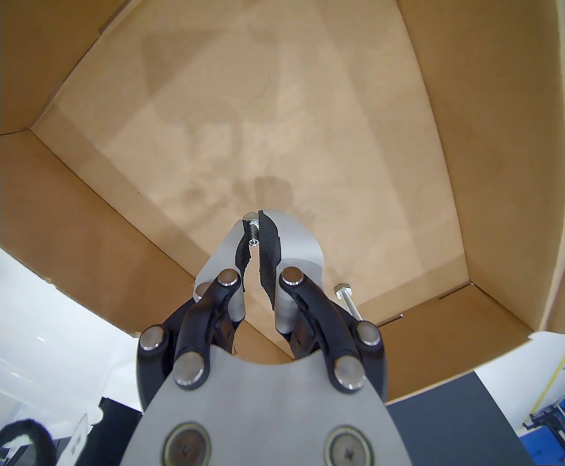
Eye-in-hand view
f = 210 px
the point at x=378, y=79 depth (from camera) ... 11 centimeters
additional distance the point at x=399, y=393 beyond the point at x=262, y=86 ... 6 centimeters
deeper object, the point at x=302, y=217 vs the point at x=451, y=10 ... the point at x=302, y=217
